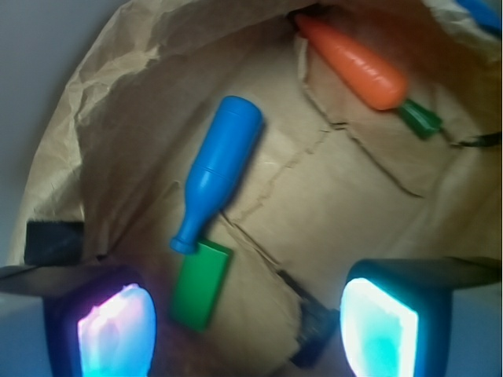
**How wide is the green block at [200, 283] where the fingers would close on it? Use millimetres.**
33 millimeters

**What's the depth of the blue bottle-shaped toy at [218, 164] in this frame? Use millimetres.**
173 millimeters

**How long is the green block at [200, 283] in actual size? Use millimetres.**
65 millimeters

**What's the distance from my viewpoint to the orange carrot at [354, 63]? Use millimetres.**
175 millimeters

